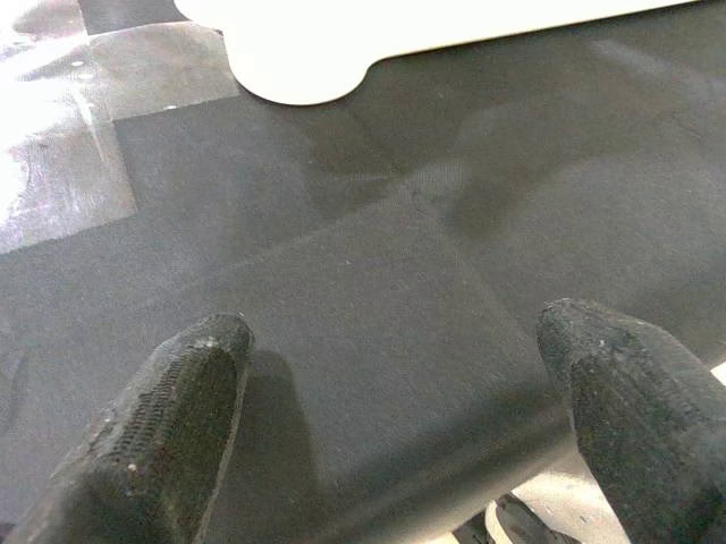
| the spot at pixel 230,206 vs the spot at pixel 70,277 nearer camera | the spot at pixel 70,277 |
| the spot at pixel 513,413 vs the spot at pixel 635,302 nearer camera | the spot at pixel 513,413 |
| the spot at pixel 342,478 vs the spot at pixel 31,60 nearer camera | the spot at pixel 342,478 |
| the spot at pixel 707,94 camera range | 21.3 centimeters |
| the spot at pixel 70,277 to the spot at pixel 513,413 straight line | 12.5 centimeters |
